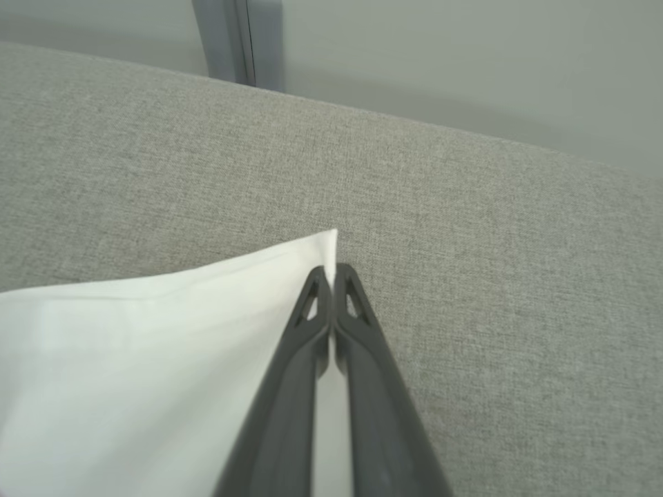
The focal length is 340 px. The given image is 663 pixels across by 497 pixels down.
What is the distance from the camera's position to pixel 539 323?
15.1 cm

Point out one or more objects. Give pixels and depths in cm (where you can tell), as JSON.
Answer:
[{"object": "white sleeve", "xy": [139, 373]}, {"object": "pale wall", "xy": [497, 61], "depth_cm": 40.0}]

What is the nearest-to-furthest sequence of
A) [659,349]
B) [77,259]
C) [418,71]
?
[77,259] → [659,349] → [418,71]

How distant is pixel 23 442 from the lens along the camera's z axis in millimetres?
105

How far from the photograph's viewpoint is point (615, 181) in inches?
7.68

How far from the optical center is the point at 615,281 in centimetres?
16.6

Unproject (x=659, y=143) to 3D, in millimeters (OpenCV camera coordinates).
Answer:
(451, -144, 466)

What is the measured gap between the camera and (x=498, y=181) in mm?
180

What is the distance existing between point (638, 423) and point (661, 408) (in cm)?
1.6

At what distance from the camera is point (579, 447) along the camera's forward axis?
0.447ft

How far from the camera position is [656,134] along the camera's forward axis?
45.5 centimetres

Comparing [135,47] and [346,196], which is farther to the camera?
[135,47]

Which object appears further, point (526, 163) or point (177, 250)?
point (526, 163)

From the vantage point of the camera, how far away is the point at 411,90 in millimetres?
459

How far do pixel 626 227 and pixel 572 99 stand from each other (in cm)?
33.9

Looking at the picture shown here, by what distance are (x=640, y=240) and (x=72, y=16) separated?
2.097 feet

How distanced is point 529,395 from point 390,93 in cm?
42.7

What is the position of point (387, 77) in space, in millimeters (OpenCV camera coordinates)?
(73, -225, 448)
